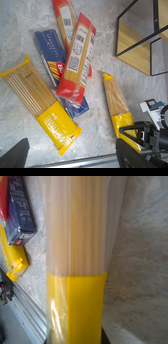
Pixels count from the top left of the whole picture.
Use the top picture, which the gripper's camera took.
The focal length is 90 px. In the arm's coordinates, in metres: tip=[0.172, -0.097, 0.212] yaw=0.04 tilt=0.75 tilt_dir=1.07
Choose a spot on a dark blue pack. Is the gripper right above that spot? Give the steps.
Dark blue pack: pixel (49, 48)
Spot straight below the gripper: (45, 117)
Gap right in the picture ≈ 0.004 m
Gap up in the picture ≈ 0.186 m
Picture right, in the arm's axes = (cos(yaw), sin(yaw)) = (cos(0.04), sin(0.04)) = (0.999, 0.040)
Picture up, in the arm's axes = (-sin(yaw), cos(yaw)) = (-0.040, 0.999)
Move = gap right × picture right + gap up × picture up = 0.004 × (0.999, 0.040) + 0.186 × (-0.040, 0.999) = (-0.003, 0.186) m
Target = tip + move = (0.172, -0.097) + (-0.003, 0.186) = (0.169, 0.089) m
Distance to move = √((-0.003)² + 0.186²) = 0.186 m
Lined up (within 0.02 m)? 0.186 ≥ 0.02, so no
